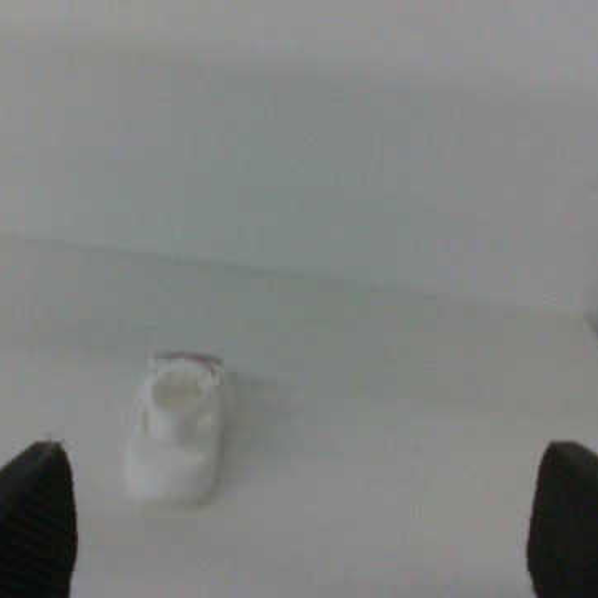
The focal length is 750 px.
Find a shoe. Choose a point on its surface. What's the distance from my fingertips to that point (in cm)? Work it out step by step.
Where the fingertips would meet: pixel (299, 505), depth ≈ 11.9 cm
Shoe: pixel (175, 431), depth ≈ 37.3 cm
Ahead = object depth - fingertip depth = 37.3 - 11.9 = 25.4 cm
Right of the fingertips ≈ -4.6 cm
Down from the fingertips ≈ 3.2 cm
Straight-line distance = √(ahead² + right² + down²) = √(25.4² + (-4.6)² + 3.2²) = 26.0 cm
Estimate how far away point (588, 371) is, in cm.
56.0
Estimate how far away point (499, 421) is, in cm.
47.7
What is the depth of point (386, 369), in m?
0.524
